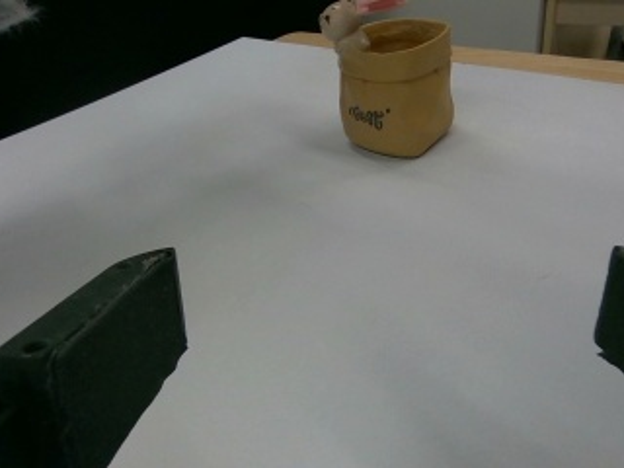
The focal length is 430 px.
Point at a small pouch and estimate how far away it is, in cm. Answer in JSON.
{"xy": [394, 82], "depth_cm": 27.2}
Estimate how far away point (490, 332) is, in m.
0.184
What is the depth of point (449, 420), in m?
0.158
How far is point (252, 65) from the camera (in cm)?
55.8
